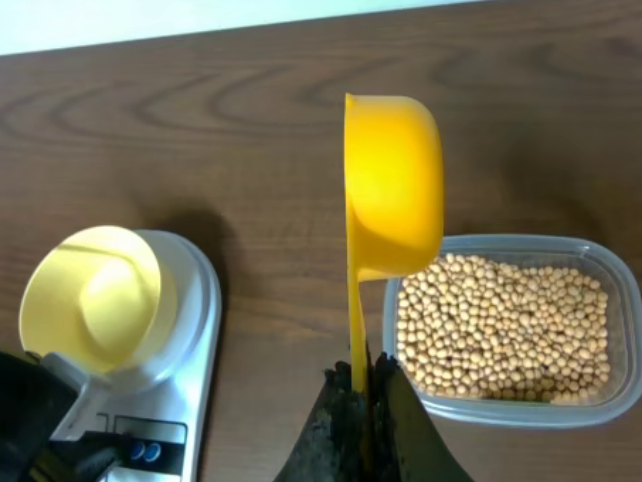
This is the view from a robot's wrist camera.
point (70, 34) depth from viewpoint: 0.57 meters
farther from lens, point (201, 400) or point (355, 399): point (201, 400)
which nearer point (261, 13) or point (306, 343): point (306, 343)
farther target (point (510, 98), point (482, 431)): point (510, 98)
d(point (261, 13), point (70, 34)): 0.24 meters
true distance point (306, 343) to point (482, 431): 0.15 meters
